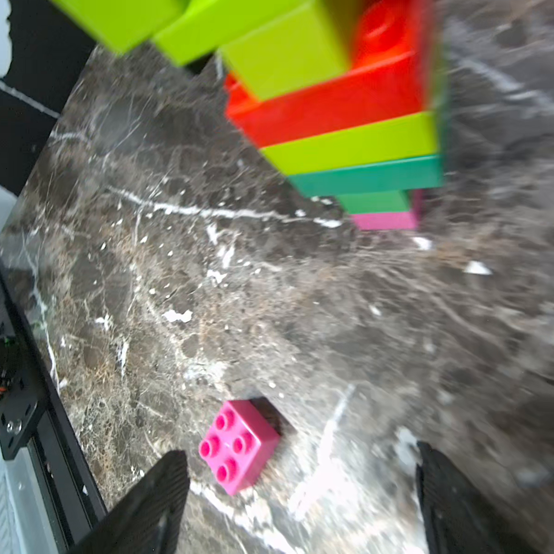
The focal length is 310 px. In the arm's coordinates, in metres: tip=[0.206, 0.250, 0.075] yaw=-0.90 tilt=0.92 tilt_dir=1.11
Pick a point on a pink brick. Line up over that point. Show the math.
Pink brick: pixel (237, 447)
Going straight down, the gripper lands at: (369, 441)
Error right in the image ≈ -0.067 m
Error up in the image ≈ -0.004 m
Image right, in the arm's axes = (cos(yaw), sin(yaw)) = (cos(-0.90), sin(-0.90)) = (0.622, -0.783)
Image up, in the arm's axes = (-sin(yaw), cos(yaw)) = (0.783, 0.622)
Move = error right × image right + error up × image up = -0.067 × (0.622, -0.783) + (-0.004) × (0.783, 0.622) = (-0.045, 0.050) m
New position = tip + move = (0.206, 0.250) + (-0.045, 0.050) = (0.161, 0.300) m
Distance to move = √((-0.045)² + 0.050²) = 0.067 m
Already lined up (within 0.02 m)? 0.067 ≥ 0.02, so no
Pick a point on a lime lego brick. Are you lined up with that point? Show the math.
Lime lego brick: pixel (295, 52)
Going straight down, the gripper lands at: (369, 441)
Error right in the image ≈ 0.023 m (as if seen from straight overhead; perspective puts the point's pixel left of the landing spot)
Error up in the image ≈ 0.095 m
Image right, in the arm's axes = (cos(yaw), sin(yaw)) = (cos(-0.90), sin(-0.90)) = (0.622, -0.783)
Image up, in the arm's axes = (-sin(yaw), cos(yaw)) = (0.783, 0.622)
Move = error right × image right + error up × image up = 0.023 × (0.622, -0.783) + 0.095 × (0.783, 0.622) = (0.089, 0.041) m
New position = tip + move = (0.206, 0.250) + (0.089, 0.041) = (0.295, 0.291) m
Distance to move = √(0.089² + 0.041²) = 0.098 m
Lined up (within 0.02 m)? 0.098 ≥ 0.02, so no
